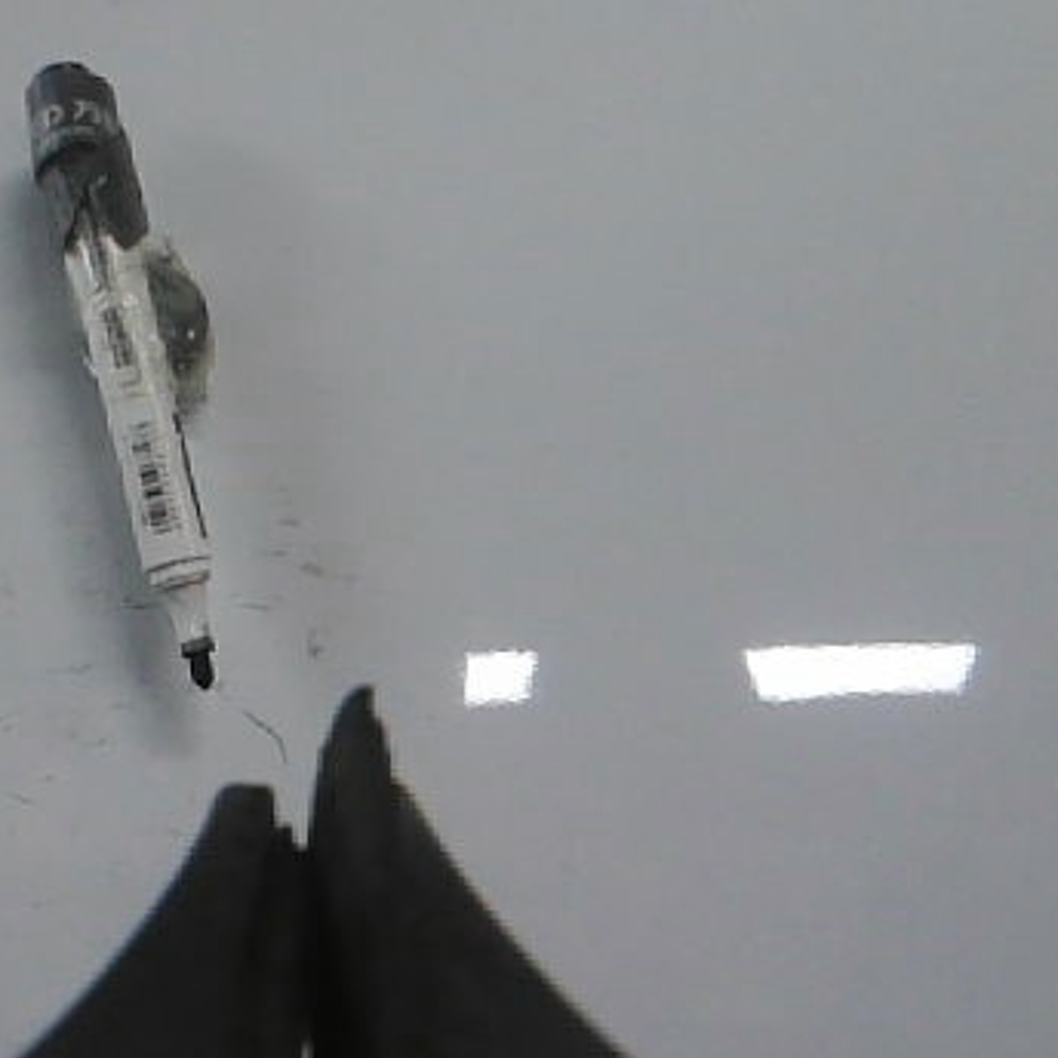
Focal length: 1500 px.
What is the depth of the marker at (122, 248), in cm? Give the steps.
Actual size ≈ 11.4 cm
Endpoints: (71, 63), (209, 564)
Size in pixels = √((209 - 71)² + (564 - 63)²) = 520 px
Depth = focal length · actual size / size in pixels = 1500 · 11.4 / 520 = 32.9 cm
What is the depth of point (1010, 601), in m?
0.329
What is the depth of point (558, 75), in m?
0.353
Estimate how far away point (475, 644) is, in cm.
33.0
